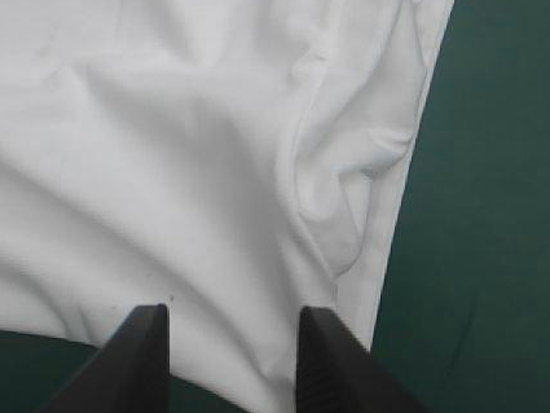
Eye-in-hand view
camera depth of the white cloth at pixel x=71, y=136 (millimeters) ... 286
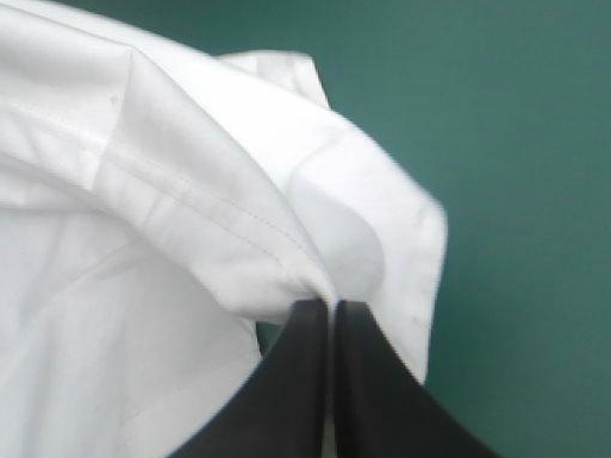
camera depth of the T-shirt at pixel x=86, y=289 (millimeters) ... 246
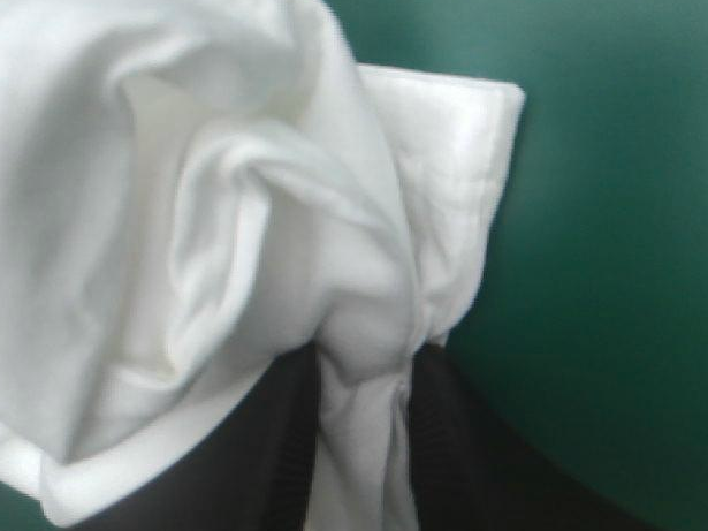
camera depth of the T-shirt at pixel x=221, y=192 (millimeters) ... 118
